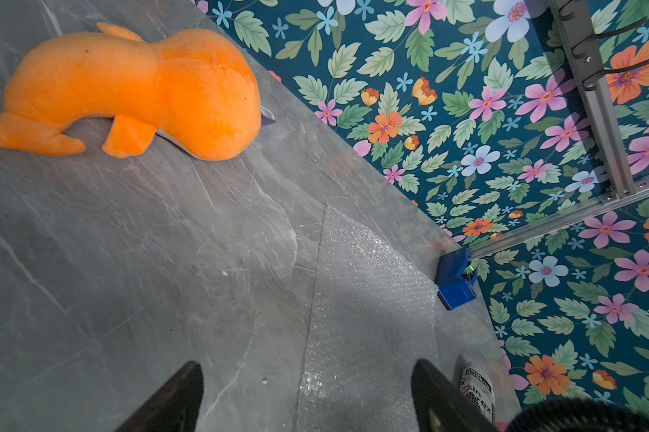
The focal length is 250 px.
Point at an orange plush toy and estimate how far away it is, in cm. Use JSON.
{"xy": [177, 87], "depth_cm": 22.3}
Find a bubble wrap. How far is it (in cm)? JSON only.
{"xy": [371, 324], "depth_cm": 37.4}
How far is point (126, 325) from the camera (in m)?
0.189
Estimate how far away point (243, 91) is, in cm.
25.5
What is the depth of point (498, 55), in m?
0.474
